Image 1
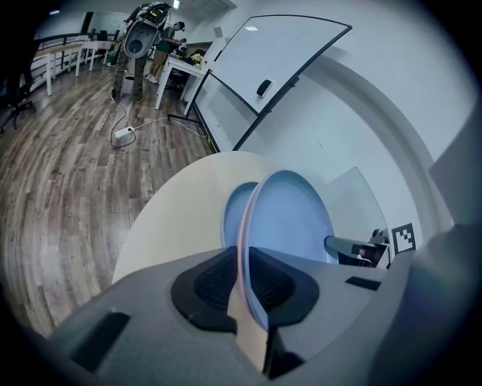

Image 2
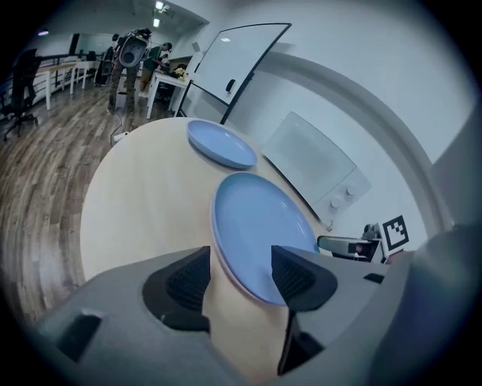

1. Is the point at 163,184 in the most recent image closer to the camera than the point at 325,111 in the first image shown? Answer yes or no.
yes
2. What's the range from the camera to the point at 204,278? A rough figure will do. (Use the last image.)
8 cm
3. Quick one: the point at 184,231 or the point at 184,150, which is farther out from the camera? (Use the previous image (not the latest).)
the point at 184,150
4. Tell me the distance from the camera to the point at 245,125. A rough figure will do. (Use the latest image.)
110 cm
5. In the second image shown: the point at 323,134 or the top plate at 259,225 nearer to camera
the top plate at 259,225
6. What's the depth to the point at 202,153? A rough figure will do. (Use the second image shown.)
28 cm
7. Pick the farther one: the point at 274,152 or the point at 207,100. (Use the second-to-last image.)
the point at 207,100
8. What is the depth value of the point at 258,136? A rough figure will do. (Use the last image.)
101 cm
